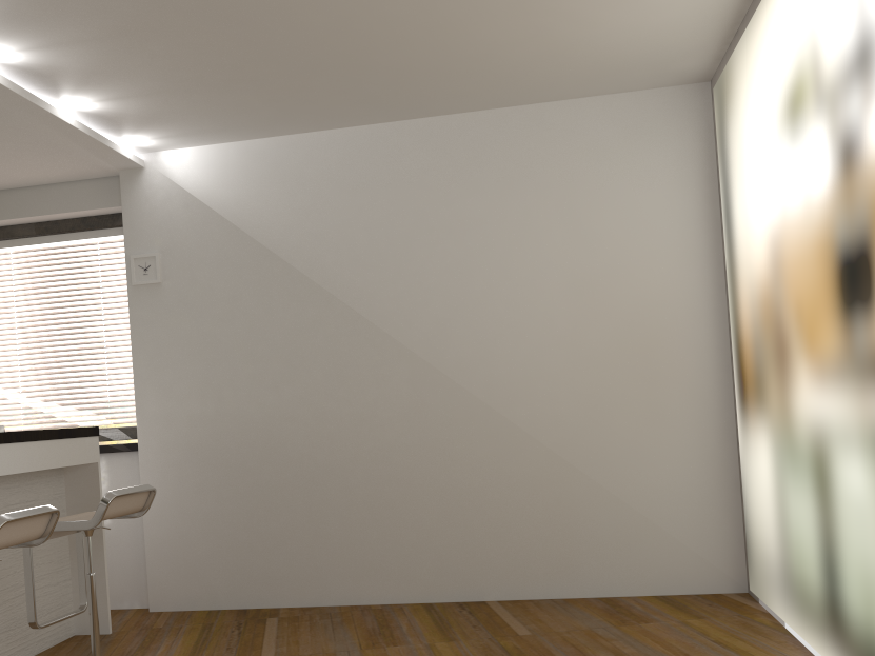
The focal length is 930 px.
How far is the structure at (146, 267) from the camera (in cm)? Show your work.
Opposite edges: (145, 255), (145, 284)
Physical size ≈ 17.5 cm
Size in the image = 284 - 255 = 29 px
Depth = focal length × physical size / size in the image = 930 × 17.5 / 29 = 561.2 cm
